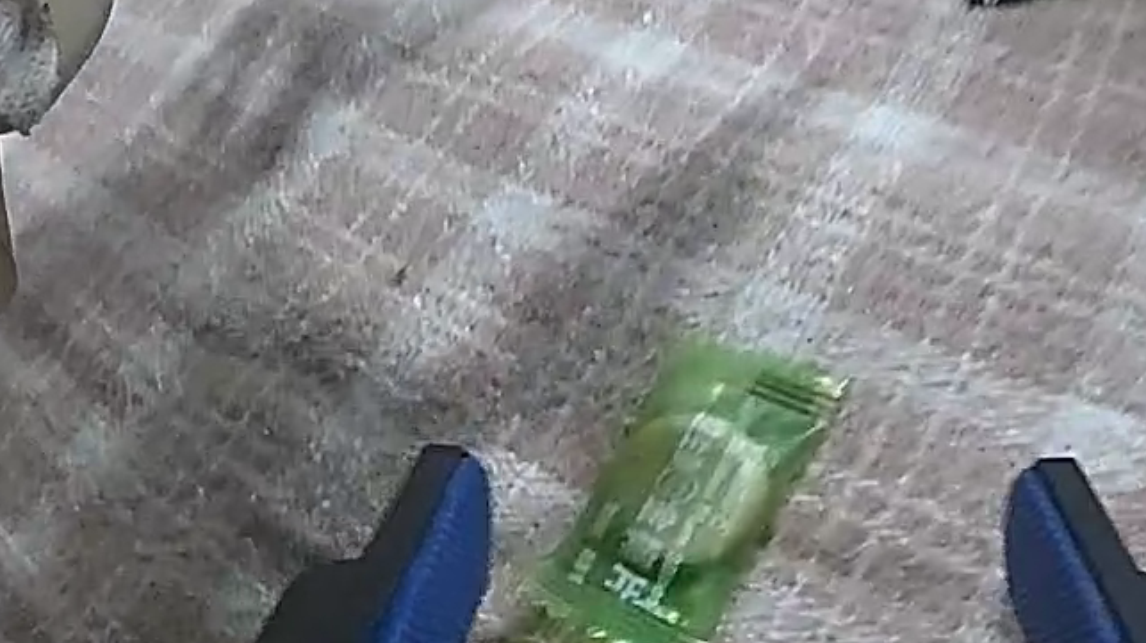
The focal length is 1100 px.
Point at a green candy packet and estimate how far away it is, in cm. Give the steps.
Pixel: (674, 529)
Edges: (610, 461), (764, 544)
Size in pixels = √((764 − 610)² + (544 − 461)²) = 175 px
Actual size ≈ 2.4 cm
Distance from the camera = focal length × actual size ÷ size in pixels = 1100 × 2.4 ÷ 175 = 15.1 cm
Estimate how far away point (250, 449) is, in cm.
16.1
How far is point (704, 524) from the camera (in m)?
0.14
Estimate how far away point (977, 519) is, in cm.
13.6
